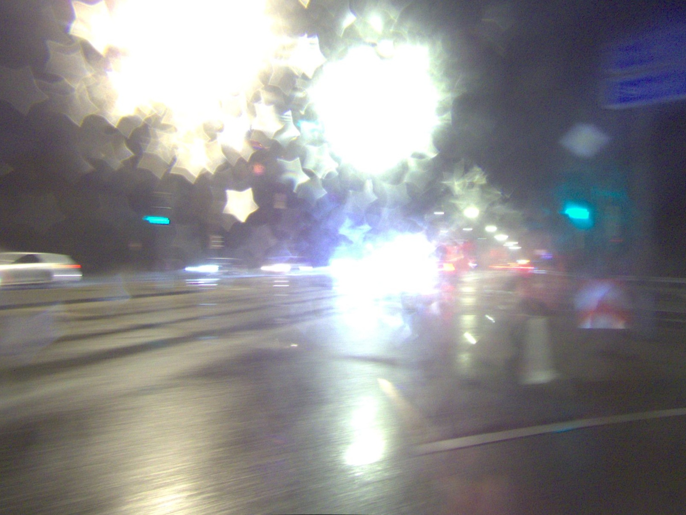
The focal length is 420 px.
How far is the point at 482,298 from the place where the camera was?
15.7m

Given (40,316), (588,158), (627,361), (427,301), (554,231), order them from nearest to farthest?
(627,361)
(40,316)
(588,158)
(427,301)
(554,231)

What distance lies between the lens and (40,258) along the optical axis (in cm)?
1647

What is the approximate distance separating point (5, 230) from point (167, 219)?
21.2 m

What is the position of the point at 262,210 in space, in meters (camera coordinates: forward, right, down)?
(52.14, -10.03, -5.55)

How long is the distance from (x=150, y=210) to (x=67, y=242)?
87.4ft

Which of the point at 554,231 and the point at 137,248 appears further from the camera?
the point at 554,231

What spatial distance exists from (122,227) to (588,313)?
41.3 metres

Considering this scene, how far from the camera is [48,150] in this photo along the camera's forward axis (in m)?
34.5

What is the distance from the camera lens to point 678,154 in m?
8.40

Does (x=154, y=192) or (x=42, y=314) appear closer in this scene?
(x=42, y=314)

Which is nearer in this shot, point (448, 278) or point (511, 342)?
point (511, 342)

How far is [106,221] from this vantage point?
4018 cm

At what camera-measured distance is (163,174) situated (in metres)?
15.1

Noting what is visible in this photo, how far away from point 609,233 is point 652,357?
40.0 feet

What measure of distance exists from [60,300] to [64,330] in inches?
173

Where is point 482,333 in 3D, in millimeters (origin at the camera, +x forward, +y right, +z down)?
(8674, 2815, 1470)

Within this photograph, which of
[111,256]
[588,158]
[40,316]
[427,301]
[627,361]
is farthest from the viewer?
[111,256]

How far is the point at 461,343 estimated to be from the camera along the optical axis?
24.6 ft

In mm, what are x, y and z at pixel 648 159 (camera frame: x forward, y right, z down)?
(8154, 5679, -1750)

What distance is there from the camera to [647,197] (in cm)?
815

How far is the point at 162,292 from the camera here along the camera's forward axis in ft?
45.3

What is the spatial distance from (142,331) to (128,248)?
34950mm
